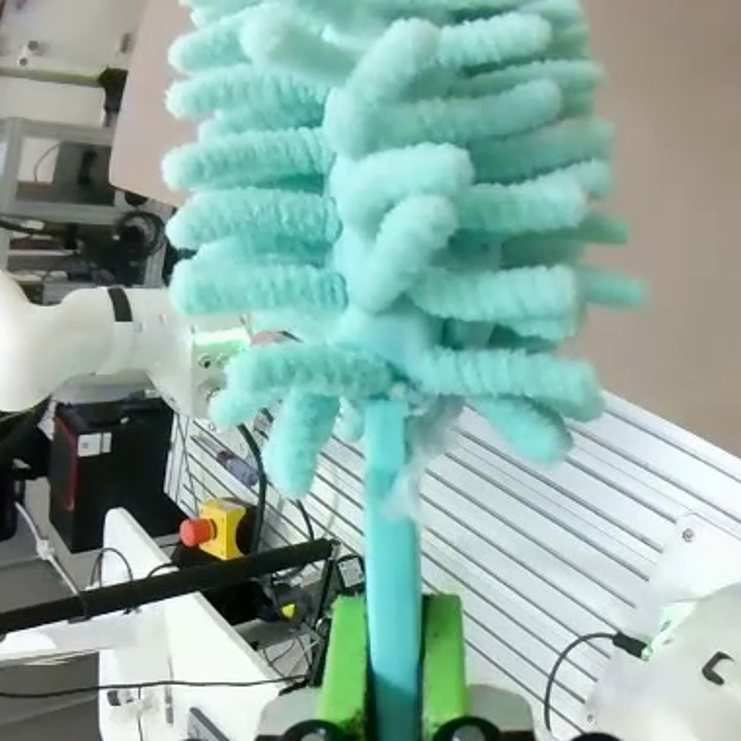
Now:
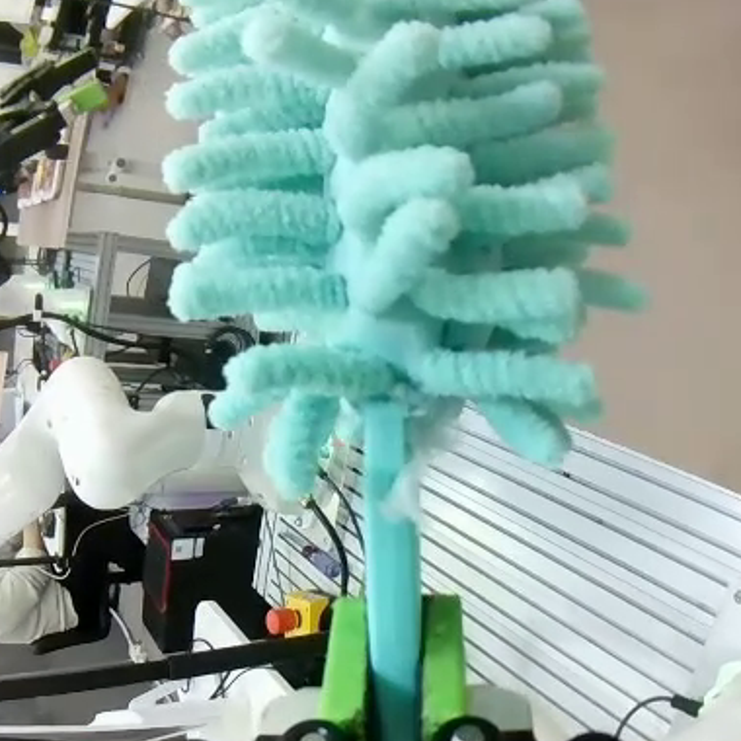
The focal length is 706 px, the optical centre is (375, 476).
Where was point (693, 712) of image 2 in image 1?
[636, 653]
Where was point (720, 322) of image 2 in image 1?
[701, 256]
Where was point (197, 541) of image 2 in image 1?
[104, 436]
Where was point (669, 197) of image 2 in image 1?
[653, 115]
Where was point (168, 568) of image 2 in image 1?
[75, 465]
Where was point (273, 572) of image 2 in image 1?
[186, 477]
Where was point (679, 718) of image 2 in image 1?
[621, 656]
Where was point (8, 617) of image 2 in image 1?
out of view
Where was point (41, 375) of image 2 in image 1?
out of view
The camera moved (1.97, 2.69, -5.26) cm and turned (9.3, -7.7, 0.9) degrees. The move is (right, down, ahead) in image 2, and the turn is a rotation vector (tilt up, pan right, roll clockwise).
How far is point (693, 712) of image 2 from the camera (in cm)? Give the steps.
In image 1: (636, 653)
Lens distortion: too large to triangulate
Estimated depth ≈ 55.0 cm
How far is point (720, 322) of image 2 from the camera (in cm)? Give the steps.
In image 1: (701, 256)
Lens distortion: too large to triangulate
Estimated depth ≈ 43.5 cm
